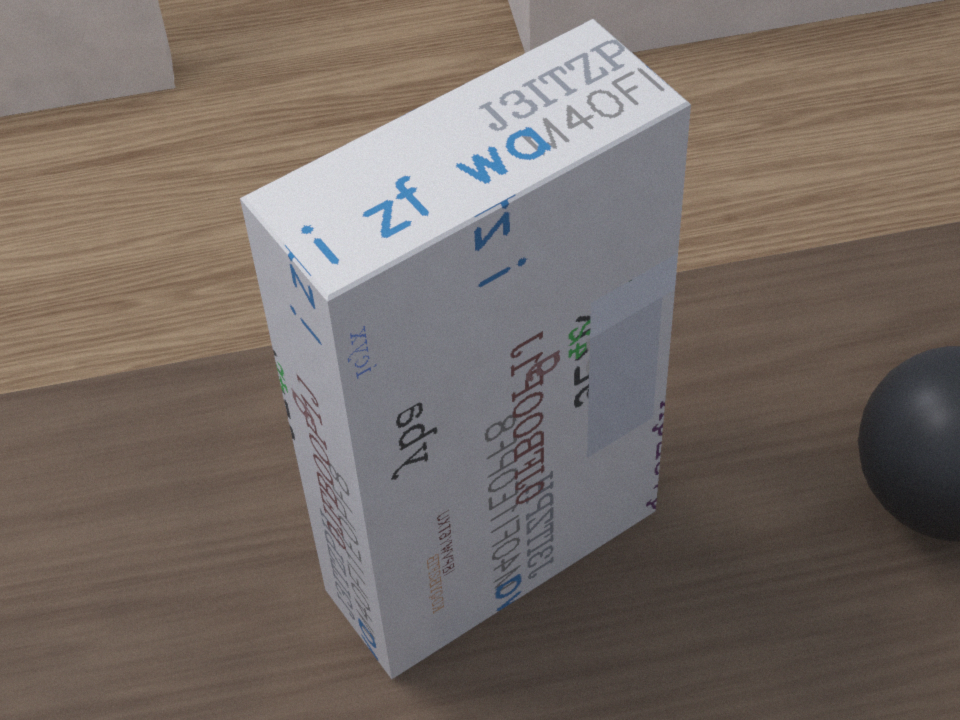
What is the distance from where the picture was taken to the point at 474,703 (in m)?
0.473

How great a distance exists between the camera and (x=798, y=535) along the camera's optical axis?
503 mm

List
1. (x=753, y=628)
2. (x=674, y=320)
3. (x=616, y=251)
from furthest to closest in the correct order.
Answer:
1. (x=674, y=320)
2. (x=753, y=628)
3. (x=616, y=251)

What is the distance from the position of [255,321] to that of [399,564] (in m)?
1.299

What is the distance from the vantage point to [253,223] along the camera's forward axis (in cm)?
36.3

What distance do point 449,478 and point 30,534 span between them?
16.1 centimetres

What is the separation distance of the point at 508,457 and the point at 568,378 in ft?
0.088

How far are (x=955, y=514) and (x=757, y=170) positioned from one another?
4.541 ft

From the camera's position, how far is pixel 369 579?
0.438m

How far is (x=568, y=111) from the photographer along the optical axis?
0.374 m

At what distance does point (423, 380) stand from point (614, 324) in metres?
0.060

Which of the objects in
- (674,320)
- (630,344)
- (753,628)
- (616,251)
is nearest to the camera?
(616,251)

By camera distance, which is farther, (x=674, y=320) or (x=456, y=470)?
(x=674, y=320)

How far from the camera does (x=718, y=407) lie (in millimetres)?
533

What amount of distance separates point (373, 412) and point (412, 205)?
0.169ft

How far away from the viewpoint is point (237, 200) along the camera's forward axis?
5.967 feet

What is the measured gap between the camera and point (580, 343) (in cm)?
41.6

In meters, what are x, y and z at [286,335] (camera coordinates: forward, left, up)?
(0.386, 0.045, 0.006)

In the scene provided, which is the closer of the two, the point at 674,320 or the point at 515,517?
the point at 515,517

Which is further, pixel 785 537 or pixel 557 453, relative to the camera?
pixel 785 537

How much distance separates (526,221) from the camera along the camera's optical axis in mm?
367

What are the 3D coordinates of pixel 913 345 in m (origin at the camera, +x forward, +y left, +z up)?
(0.545, -0.141, 0.005)

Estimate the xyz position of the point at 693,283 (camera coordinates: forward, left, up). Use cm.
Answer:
(56.4, -7.2, 2.6)
